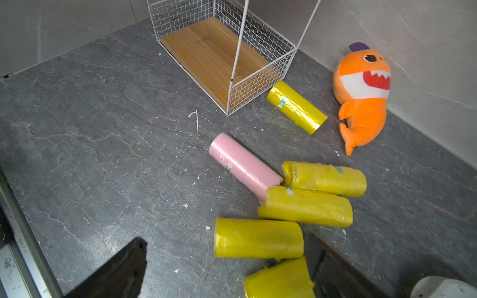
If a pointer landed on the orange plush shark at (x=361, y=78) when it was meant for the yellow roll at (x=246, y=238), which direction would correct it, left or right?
Left.
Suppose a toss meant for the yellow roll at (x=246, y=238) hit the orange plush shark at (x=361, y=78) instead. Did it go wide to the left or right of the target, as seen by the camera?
Right.
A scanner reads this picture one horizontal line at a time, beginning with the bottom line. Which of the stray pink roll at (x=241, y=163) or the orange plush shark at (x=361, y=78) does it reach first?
The stray pink roll.
